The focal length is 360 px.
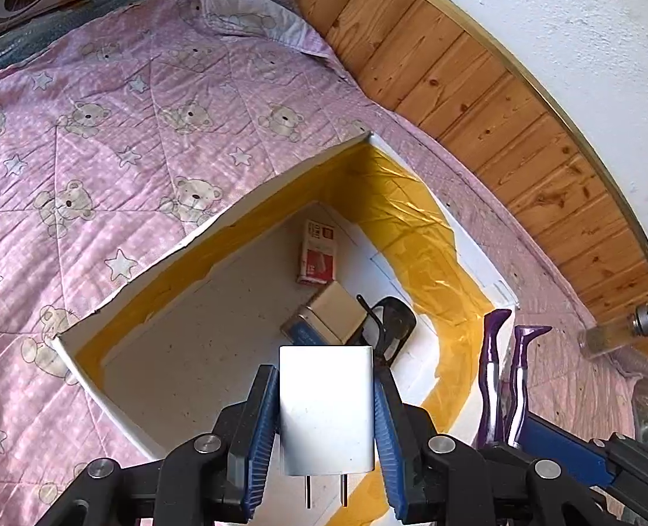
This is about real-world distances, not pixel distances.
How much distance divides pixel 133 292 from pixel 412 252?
277mm

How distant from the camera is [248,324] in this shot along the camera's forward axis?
0.31 metres

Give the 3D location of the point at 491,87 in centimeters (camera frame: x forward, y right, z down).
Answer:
(49.0, 27.1, -28.9)

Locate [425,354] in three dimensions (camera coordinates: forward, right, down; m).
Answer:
(0.387, 0.116, 0.103)

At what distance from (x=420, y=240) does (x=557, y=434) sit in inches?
10.19

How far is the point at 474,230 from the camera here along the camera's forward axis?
21.96 inches

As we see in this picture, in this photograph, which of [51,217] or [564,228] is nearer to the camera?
[51,217]

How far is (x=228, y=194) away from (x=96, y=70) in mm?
256

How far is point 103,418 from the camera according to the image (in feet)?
0.71

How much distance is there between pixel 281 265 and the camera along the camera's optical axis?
0.35 m

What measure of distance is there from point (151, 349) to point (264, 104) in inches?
13.67

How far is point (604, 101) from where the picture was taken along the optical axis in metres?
0.40

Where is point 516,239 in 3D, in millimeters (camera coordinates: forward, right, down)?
(628, 375, -51)

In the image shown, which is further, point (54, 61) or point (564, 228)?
point (564, 228)

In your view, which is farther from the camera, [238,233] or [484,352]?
[238,233]

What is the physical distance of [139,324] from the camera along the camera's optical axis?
0.24m

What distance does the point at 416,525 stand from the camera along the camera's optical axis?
0.17m

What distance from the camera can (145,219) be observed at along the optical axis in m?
0.30

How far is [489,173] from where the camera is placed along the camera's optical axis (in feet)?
1.95

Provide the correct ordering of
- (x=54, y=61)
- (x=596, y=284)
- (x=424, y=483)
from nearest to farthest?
(x=424, y=483)
(x=54, y=61)
(x=596, y=284)

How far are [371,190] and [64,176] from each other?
1.027 feet

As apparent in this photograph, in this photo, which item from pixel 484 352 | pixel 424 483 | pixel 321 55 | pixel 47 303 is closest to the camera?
pixel 424 483

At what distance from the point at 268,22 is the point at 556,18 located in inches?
18.32
